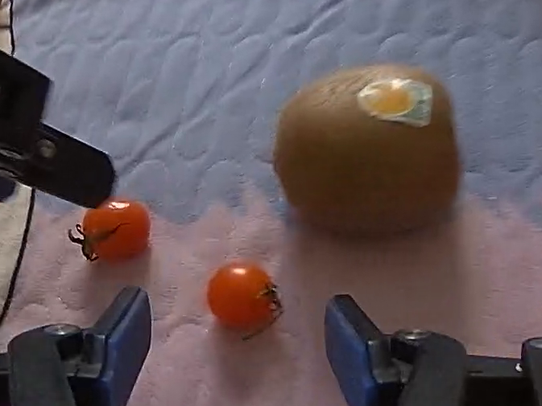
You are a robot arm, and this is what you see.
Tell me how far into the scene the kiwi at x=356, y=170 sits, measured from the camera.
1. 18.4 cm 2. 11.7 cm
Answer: 1. 18.4 cm
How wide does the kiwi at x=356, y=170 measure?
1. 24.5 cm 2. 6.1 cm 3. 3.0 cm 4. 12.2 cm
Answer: 2. 6.1 cm
